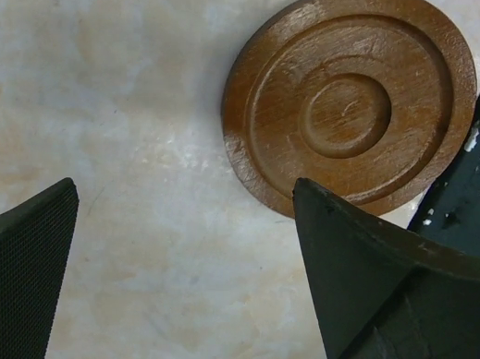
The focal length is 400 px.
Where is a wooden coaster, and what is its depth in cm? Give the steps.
Position in the image: (349, 102)
Endpoints: (223, 104), (474, 98)
Apparent size = sqrt((474 - 223)^2 + (104 - 98)^2) = 251 px
Actual size ≈ 11.0 cm
Depth = focal length * actual size / apparent size = 400 * 11.0 / 251 = 17.5 cm
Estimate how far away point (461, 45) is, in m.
0.164
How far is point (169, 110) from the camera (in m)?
0.186
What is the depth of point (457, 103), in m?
0.174
